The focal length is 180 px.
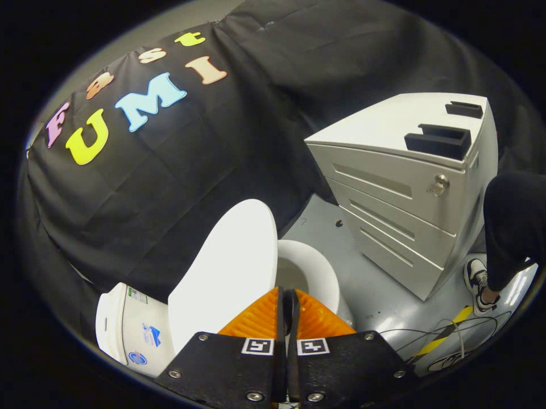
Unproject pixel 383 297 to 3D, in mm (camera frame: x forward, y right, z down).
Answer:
(583, 466, 466)

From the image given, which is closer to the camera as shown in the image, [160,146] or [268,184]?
[160,146]

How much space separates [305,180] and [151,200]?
1058mm

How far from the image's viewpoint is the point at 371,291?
0.647m

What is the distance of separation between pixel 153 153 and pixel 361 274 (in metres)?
1.242

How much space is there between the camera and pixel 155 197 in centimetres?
81.4

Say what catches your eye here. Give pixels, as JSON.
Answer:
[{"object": "cistern", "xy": [127, 329]}, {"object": "white drawer cabinet", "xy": [405, 193]}, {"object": "white toilet lid", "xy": [229, 267]}]

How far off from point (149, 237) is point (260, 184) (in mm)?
771

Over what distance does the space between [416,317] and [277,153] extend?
4.217ft

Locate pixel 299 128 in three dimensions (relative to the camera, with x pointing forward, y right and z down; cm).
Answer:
(101.7, 15.0, -53.0)

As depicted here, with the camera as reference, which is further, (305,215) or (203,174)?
(305,215)

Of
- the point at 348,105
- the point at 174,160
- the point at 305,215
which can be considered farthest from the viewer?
the point at 305,215

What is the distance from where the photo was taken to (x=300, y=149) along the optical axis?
1.160 metres

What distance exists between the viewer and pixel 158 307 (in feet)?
1.269

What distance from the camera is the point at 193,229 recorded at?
96.7cm

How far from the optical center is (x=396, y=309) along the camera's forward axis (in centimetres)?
49.7

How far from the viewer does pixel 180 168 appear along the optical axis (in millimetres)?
853

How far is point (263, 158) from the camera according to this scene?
1.111 m
